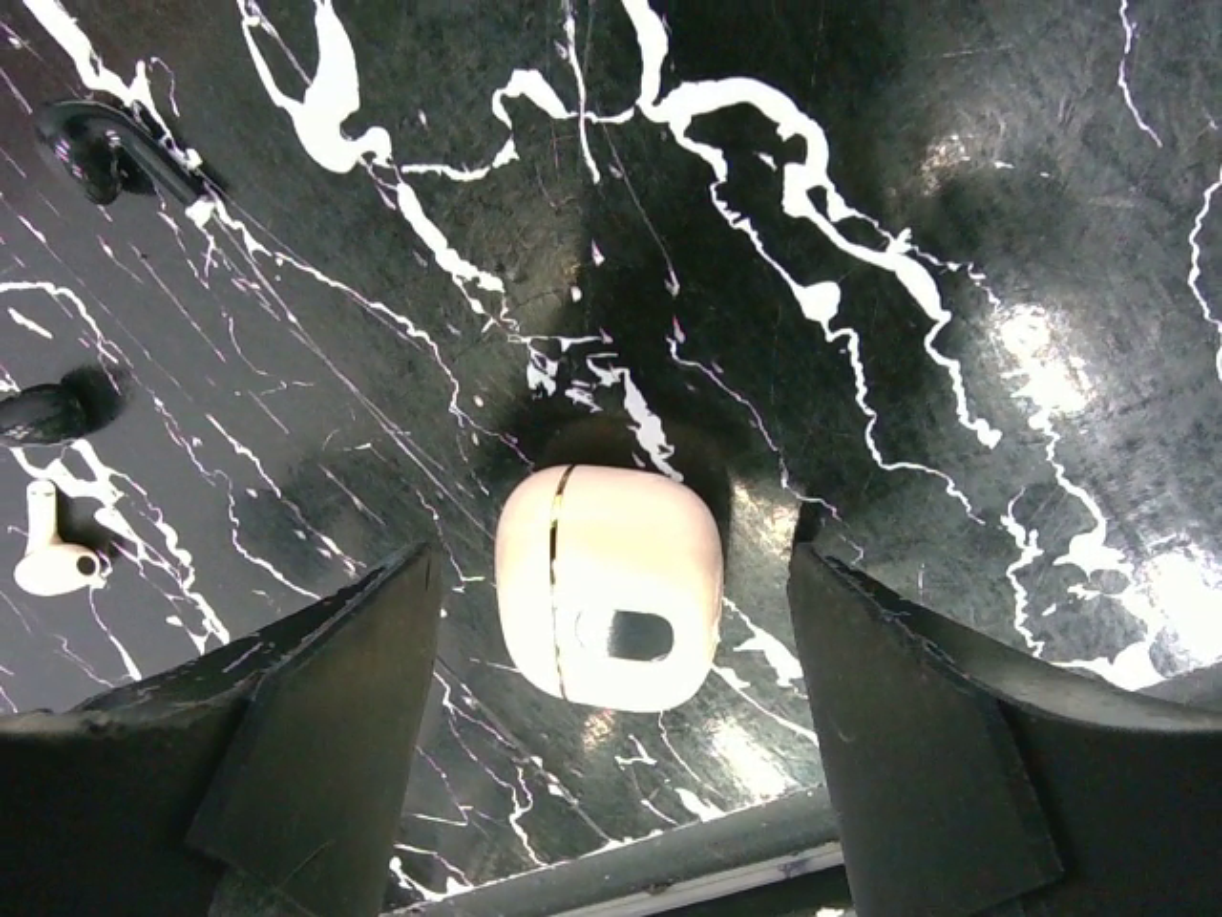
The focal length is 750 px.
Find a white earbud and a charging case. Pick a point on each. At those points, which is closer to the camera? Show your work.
White earbud: at (58, 568), depth ≈ 19.8 cm
Charging case: at (596, 543), depth ≈ 13.6 cm
Depths: 13.6 < 19.8
Answer: charging case
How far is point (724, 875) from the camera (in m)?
0.225
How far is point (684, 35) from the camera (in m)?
0.113
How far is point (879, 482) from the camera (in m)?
0.140
